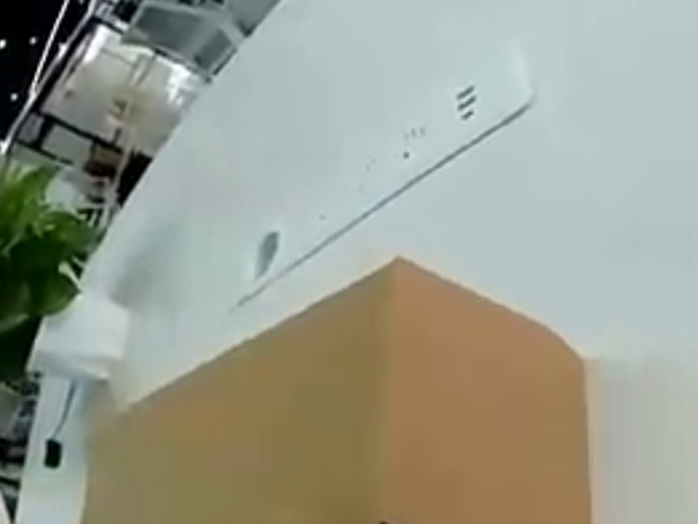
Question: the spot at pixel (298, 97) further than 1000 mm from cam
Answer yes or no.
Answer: no

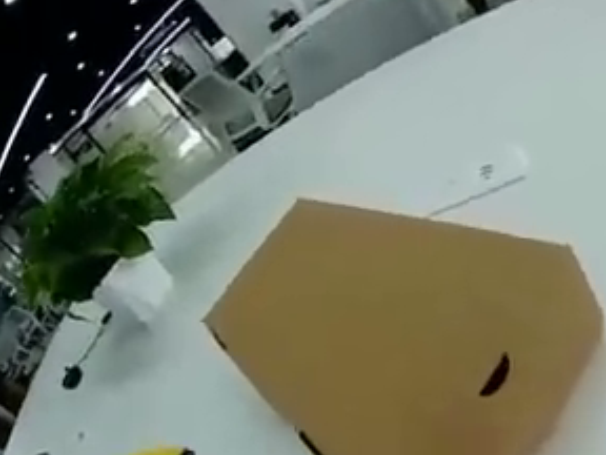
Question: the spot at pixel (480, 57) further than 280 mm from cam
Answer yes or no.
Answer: yes

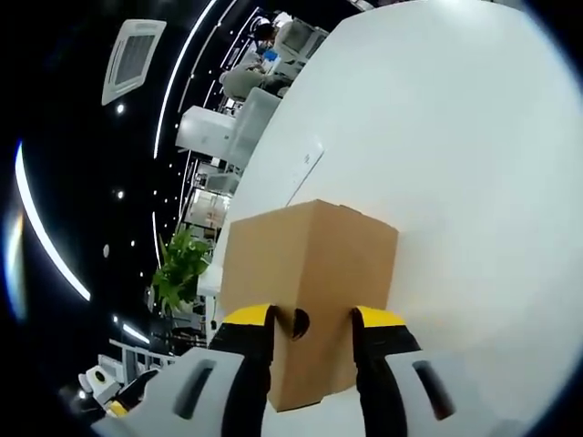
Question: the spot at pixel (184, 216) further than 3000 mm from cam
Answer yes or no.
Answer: yes

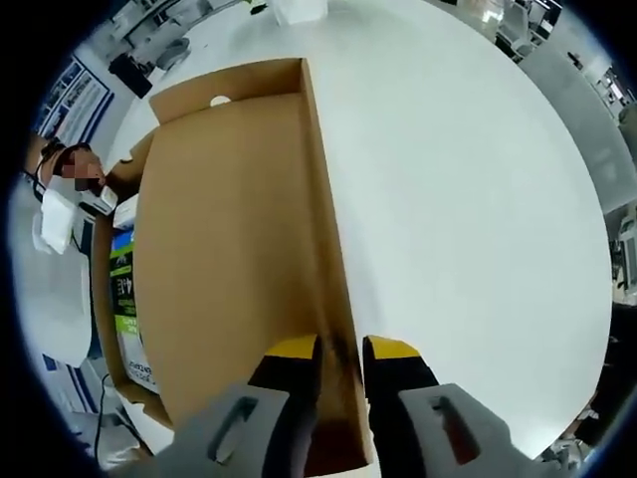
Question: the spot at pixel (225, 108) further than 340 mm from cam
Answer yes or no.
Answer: no

